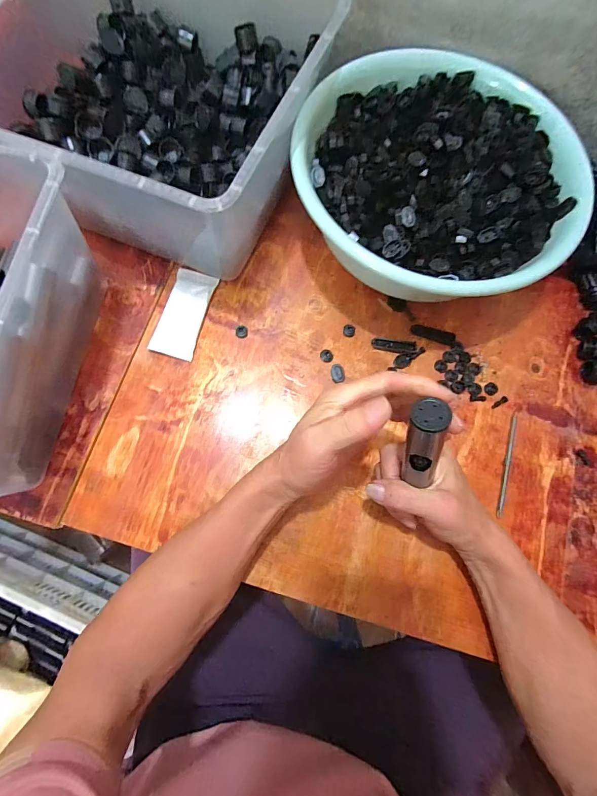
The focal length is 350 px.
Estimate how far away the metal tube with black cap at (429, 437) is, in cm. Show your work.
Endpoints: (434, 397), (416, 488)
Real size ~ 6.7 cm
Apparent size = sqrt((434 - 416)**2 + (488 - 397)**2) = 93 px
Depth = focal length * real size / apparent size = 350 * 6.7 / 93 = 25.2 cm
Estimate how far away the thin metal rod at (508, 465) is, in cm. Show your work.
Endpoints: (515, 413), (498, 517)
Real size ~ 11.4 cm
Apparent size = sqrt((515 - 498)**2 + (517 - 413)**2) = 105 px
Depth = focal length * real size / apparent size = 350 * 11.4 / 105 = 38.0 cm
